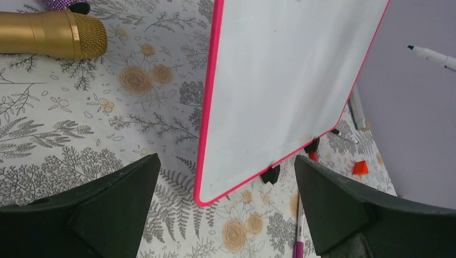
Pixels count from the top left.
Lining my fingers up with the whiteboard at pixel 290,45 takes a sideways move of 2.7 inches right.
The forward distance from the fingertips along the gripper's pointing direction to the whiteboard is 6.0 inches.
In this image, the white marker at pixel 426,54 sits on the gripper's right.
For the fingertips to be even with the white marker at pixel 426,54, the arm must advance 4.7 inches.
